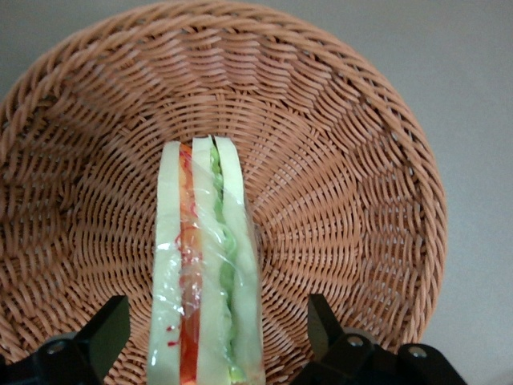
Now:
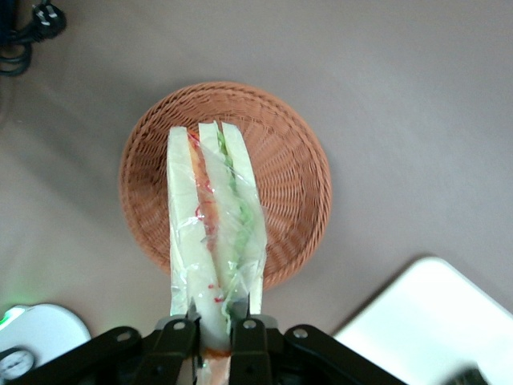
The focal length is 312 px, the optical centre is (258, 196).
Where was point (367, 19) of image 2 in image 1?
out of view
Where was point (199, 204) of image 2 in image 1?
moved
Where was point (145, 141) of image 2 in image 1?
[50, 115]
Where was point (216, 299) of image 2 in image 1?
moved
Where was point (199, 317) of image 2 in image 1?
on the gripper
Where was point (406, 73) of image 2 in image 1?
out of view
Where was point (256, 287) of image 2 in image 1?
moved
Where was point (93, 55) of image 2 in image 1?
out of view
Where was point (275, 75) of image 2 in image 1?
[345, 33]
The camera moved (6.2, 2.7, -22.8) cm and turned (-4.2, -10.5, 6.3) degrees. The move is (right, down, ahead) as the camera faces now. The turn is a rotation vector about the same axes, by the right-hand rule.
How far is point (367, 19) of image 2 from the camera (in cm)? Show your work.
Same point in image 1: out of view, so can't triangulate
Estimated depth ≈ 39.2 cm
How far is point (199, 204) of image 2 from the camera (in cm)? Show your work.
Same point in image 1: it moved, so can't triangulate
Estimated depth ≈ 15.3 cm
